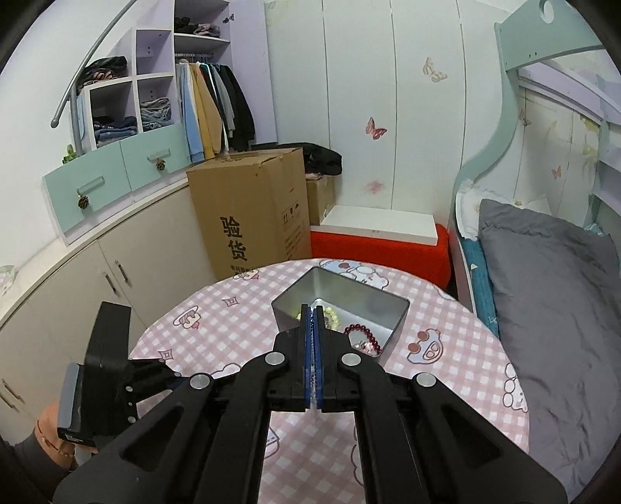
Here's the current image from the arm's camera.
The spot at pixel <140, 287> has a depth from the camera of 82.2 cm.
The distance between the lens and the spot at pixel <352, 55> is 97.8 cm.
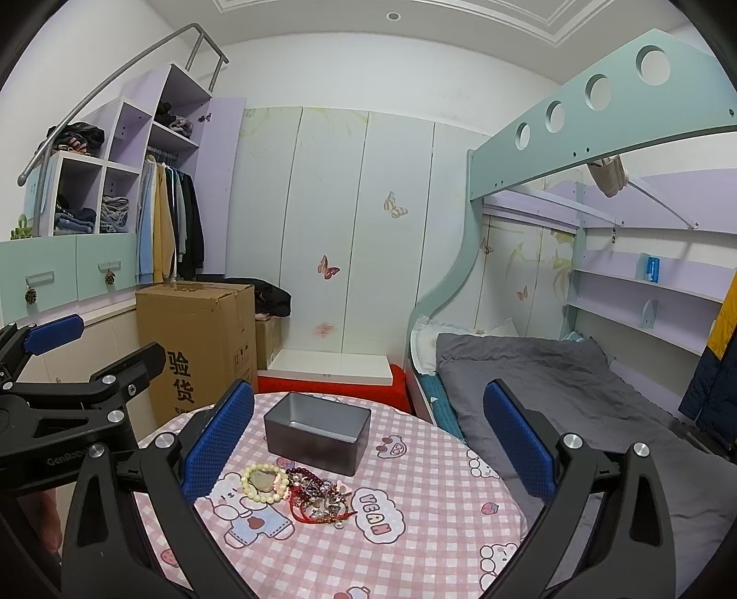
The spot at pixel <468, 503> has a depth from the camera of 29.6 cm.
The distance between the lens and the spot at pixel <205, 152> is 131.7 cm.
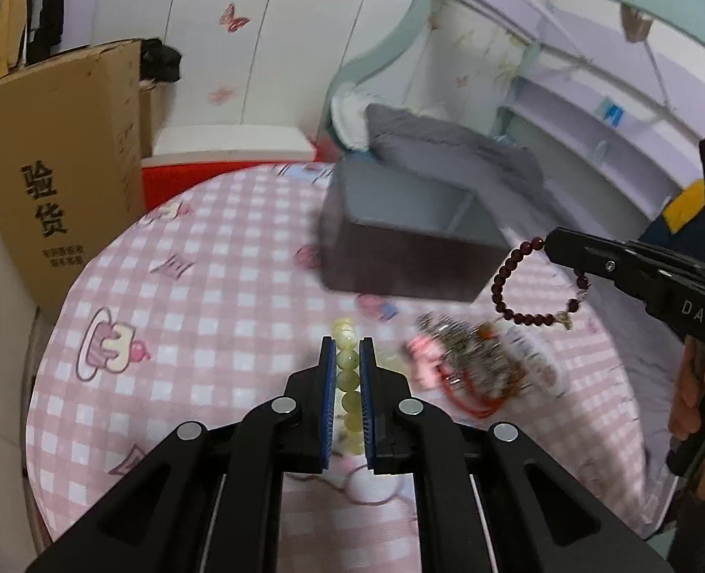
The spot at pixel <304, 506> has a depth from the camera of 12.5 cm.
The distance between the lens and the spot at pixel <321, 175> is 34.2 cm.
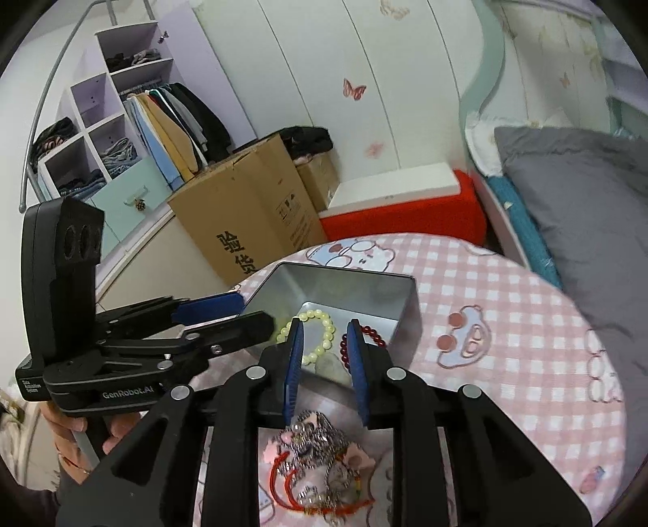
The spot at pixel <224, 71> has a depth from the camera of 102.4 cm.
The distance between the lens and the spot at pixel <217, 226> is 88.9 cm.
